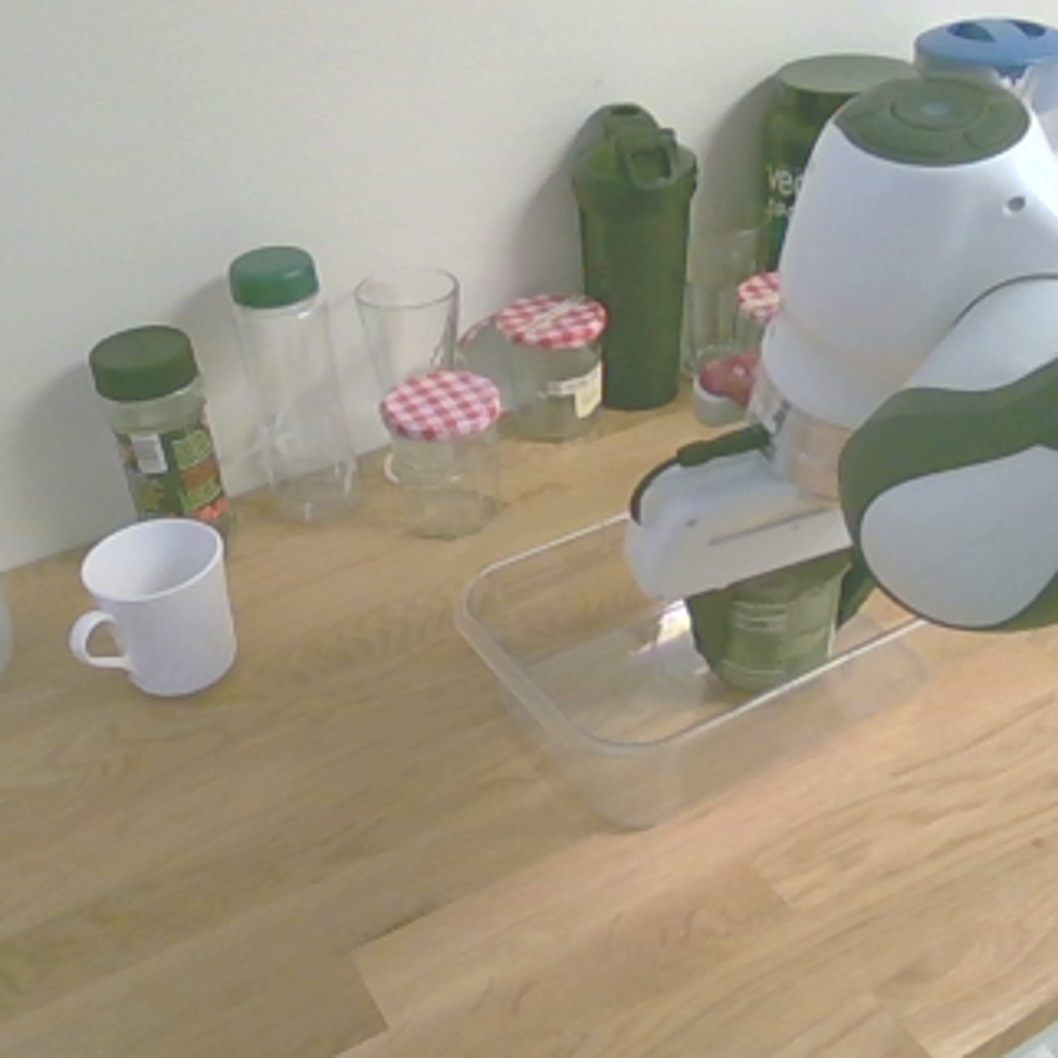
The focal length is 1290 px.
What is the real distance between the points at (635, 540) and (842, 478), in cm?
17.2
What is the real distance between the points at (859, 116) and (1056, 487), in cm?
16.9
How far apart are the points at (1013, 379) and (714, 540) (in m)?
0.218
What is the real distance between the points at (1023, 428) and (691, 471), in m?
0.208
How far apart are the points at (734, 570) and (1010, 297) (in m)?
0.211
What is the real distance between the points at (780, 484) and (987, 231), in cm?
16.3
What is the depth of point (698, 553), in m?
0.626
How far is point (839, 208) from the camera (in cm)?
48.6
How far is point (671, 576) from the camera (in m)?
0.633
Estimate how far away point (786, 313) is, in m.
0.541
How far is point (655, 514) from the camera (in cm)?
61.0
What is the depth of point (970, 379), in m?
0.442
